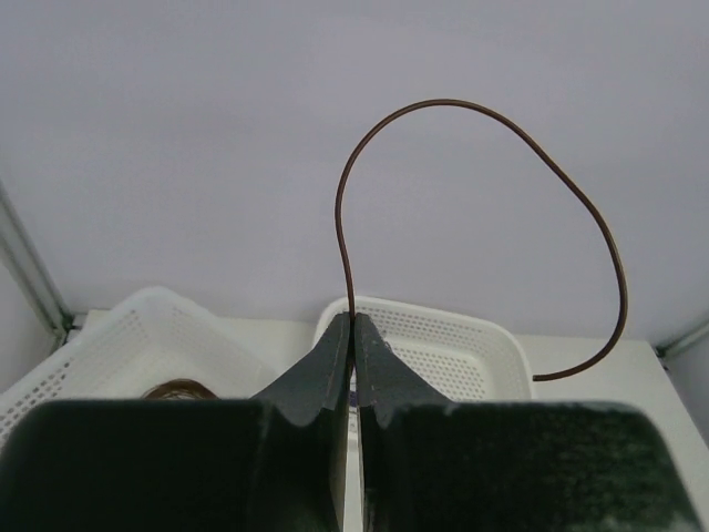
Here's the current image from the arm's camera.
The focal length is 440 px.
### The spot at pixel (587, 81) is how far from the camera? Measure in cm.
45.3 cm

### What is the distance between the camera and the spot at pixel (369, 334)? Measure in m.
0.121 m

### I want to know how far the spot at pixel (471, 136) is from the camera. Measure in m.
0.501 m

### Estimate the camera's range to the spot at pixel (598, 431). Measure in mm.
32 mm

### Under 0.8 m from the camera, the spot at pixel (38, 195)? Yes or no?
Yes

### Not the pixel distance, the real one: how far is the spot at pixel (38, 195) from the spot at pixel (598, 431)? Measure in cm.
64.9 cm

